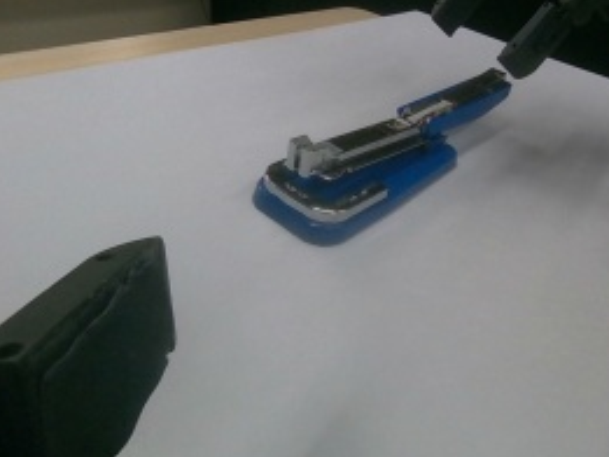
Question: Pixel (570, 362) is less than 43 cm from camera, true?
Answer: Yes

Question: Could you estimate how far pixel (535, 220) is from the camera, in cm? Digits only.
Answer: 28.0

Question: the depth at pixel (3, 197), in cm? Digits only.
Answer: 25.3

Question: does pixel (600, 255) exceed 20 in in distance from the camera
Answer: No

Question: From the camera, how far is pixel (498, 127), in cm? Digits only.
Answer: 37.4

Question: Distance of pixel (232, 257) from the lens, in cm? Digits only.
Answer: 23.3

